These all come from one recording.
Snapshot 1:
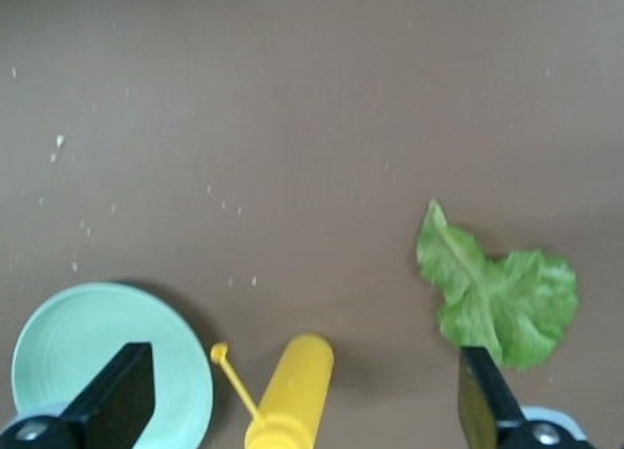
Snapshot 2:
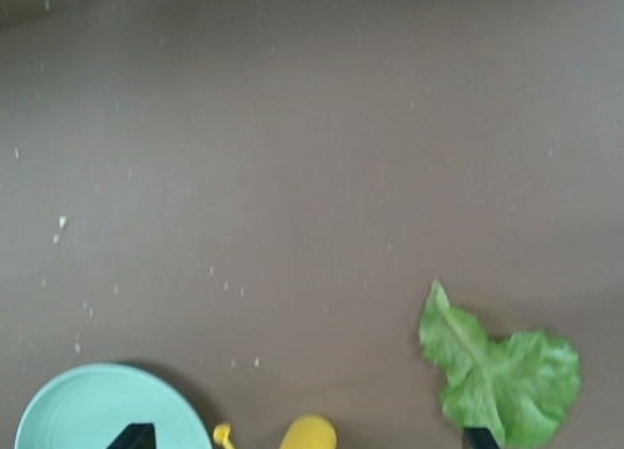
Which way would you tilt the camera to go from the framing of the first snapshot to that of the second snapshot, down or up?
Up
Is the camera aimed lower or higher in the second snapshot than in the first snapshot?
Higher
